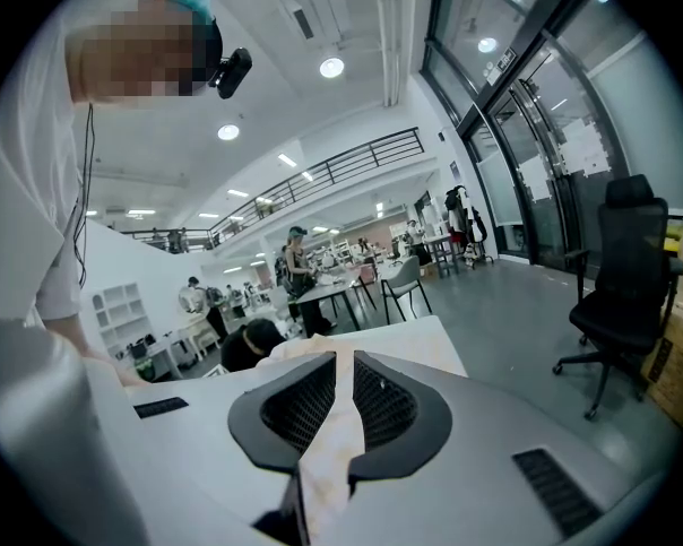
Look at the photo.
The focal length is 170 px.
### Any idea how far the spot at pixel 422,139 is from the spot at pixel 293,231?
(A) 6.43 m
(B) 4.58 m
(B) 4.58 m

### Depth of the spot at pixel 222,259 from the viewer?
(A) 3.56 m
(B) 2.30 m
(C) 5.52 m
(C) 5.52 m

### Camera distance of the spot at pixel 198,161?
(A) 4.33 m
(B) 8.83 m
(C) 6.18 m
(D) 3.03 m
(A) 4.33 m

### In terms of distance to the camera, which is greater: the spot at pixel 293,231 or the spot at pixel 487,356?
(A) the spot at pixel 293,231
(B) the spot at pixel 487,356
(A) the spot at pixel 293,231

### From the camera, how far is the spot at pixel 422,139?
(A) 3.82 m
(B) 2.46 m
(A) 3.82 m

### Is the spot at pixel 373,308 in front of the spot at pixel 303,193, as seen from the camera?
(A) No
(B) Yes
(B) Yes

